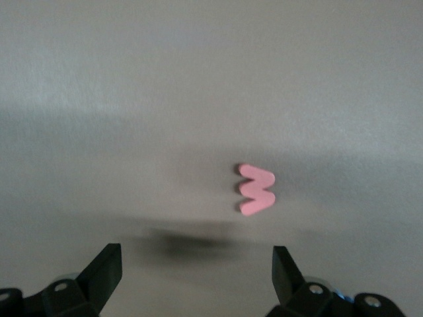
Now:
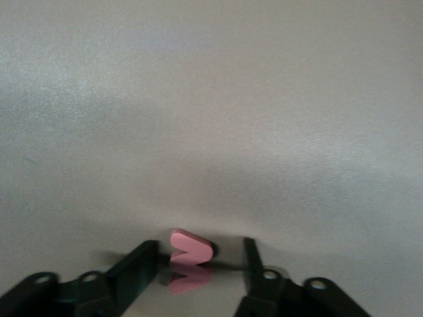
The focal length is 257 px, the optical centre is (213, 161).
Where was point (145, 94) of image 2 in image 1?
[207, 55]
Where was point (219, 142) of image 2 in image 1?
[270, 88]
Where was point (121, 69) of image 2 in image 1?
[186, 36]
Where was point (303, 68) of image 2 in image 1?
[333, 19]
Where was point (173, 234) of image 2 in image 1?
[241, 166]
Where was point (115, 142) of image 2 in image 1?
[188, 97]
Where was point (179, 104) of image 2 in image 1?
[235, 60]
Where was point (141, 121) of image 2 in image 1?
[206, 78]
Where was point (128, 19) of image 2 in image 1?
out of view
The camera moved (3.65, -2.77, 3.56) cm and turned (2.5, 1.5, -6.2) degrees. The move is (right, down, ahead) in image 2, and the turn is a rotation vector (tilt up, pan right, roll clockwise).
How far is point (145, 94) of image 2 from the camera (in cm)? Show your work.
In image 1: (207, 55)
Lens distortion: small
With the camera's turn undone = (207, 55) rotated by (-2.5, -1.5, 6.2) degrees = (211, 67)
Parallax in x = 211 - 145 = 66 px
Pixels from centre = 211 - 213 = -2 px
Depth = (focal length × move right - pixels from centre × move ahead) / parallax = (257 × 3.65 - (-2) × 3.56) / 66 = (938.05 - (-7.12)) / 66 = 945.17 / 66 = 14.3 cm
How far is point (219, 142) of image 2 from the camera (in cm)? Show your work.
In image 1: (270, 88)
Lens distortion: small
With the camera's turn undone = (270, 88) rotated by (-2.5, -1.5, 6.2) degrees = (269, 106)
Parallax in x = 269 - 219 = 50 px
Pixels from centre = 269 - 213 = 56 px
Depth = (focal length × move right - pixels from centre × move ahead) / parallax = (257 × 3.65 - 56 × 3.56) / 50 = (938.05 - 199.36) / 50 = 738.69 / 50 = 14.8 cm
